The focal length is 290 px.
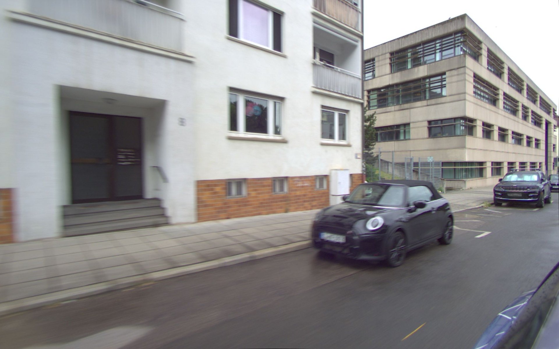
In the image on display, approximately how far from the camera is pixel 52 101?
5.62 m

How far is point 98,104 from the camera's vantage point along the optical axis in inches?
280

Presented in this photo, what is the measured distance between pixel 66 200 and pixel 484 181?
119 ft

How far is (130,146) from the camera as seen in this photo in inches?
306

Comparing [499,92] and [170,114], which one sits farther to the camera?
[499,92]

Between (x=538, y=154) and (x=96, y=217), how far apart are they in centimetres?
6766

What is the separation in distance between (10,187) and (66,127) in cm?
198

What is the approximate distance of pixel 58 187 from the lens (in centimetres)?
567

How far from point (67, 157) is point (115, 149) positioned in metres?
1.07

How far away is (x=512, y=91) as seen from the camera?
127 ft

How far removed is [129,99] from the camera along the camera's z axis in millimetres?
6953

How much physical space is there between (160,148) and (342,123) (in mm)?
8269

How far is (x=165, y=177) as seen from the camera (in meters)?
7.16

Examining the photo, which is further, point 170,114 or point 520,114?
point 520,114

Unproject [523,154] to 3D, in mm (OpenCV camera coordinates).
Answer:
(36999, -2371, 43230)

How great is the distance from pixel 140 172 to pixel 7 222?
3081 millimetres

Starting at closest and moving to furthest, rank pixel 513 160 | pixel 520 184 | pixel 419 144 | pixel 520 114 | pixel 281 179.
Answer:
1. pixel 281 179
2. pixel 520 184
3. pixel 419 144
4. pixel 513 160
5. pixel 520 114

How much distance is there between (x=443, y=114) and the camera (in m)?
29.0

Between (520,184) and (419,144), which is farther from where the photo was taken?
(419,144)

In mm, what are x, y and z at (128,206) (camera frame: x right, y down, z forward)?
(-3565, 811, 6999)

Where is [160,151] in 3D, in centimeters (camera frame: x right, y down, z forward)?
(-300, -50, 756)

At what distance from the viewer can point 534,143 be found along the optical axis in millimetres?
50330

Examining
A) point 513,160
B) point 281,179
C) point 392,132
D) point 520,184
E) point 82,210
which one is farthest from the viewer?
point 513,160
